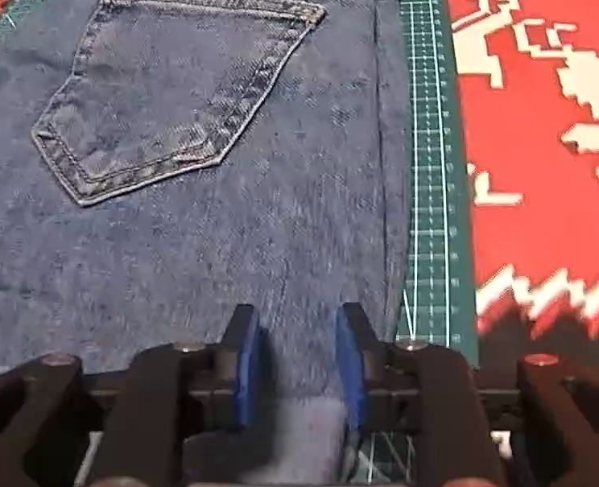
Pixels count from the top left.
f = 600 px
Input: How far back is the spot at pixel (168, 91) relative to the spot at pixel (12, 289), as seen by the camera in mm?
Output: approx. 47 mm
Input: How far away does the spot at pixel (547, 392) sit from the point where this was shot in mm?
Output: approx. 79 mm
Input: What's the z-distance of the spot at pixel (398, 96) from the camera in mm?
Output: approx. 232 mm
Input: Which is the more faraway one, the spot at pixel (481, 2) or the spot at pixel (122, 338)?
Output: the spot at pixel (481, 2)
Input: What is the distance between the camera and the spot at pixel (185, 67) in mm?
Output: approx. 254 mm
